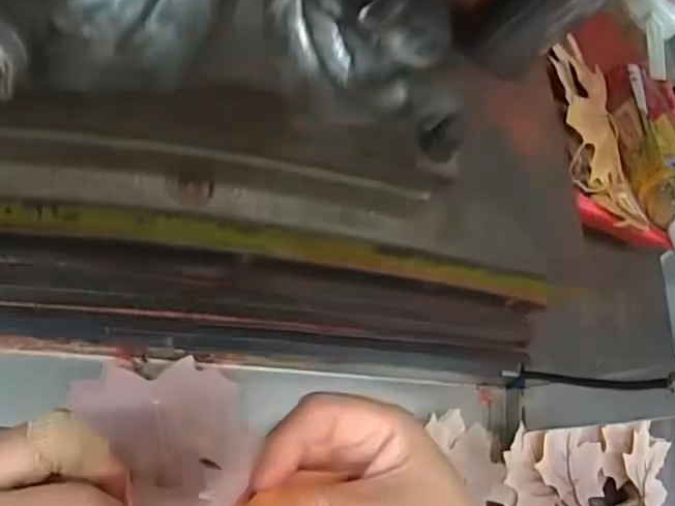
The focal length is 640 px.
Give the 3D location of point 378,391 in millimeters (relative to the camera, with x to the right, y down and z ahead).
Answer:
(28, 89, 415)

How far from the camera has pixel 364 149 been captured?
25.3cm

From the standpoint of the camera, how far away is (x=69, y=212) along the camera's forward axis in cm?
25.2

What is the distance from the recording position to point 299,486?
0.226 metres

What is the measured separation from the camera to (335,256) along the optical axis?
0.312 metres

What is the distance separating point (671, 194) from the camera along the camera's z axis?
467 mm

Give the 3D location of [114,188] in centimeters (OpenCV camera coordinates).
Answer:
(-8.9, -2.8, 25.0)

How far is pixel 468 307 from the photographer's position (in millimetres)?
375

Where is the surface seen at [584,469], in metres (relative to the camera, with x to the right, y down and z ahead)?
(0.196, 0.148, 0.440)

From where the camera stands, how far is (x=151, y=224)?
0.267m

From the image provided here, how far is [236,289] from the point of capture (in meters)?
0.314

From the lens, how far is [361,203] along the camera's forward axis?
303mm
